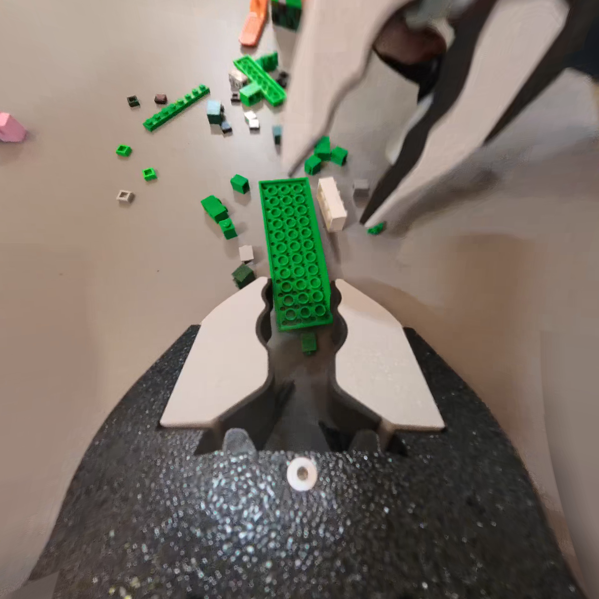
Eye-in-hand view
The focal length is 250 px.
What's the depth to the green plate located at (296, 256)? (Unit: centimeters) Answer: It's about 14.6 centimeters away.
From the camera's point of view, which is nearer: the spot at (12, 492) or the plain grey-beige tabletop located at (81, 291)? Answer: Pretty sure it's the spot at (12, 492).
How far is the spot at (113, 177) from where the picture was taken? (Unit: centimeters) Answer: Around 18.1 centimeters.
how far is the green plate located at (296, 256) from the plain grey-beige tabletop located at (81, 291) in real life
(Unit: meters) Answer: Looks like 0.131 meters.
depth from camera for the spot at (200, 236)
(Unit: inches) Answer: Estimated at 6.6 inches.
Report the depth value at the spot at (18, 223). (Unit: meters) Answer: Looks like 0.165 meters.
